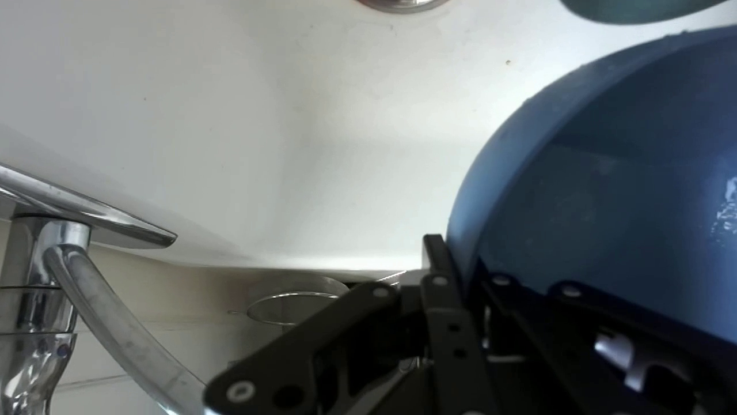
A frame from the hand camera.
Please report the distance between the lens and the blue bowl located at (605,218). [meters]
0.19 meters

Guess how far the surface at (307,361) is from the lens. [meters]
0.09 meters

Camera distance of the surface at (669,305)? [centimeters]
19 centimeters

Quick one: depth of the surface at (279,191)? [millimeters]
578 millimeters

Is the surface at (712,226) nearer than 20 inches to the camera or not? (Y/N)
Y

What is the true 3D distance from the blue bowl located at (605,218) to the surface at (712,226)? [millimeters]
44 millimeters

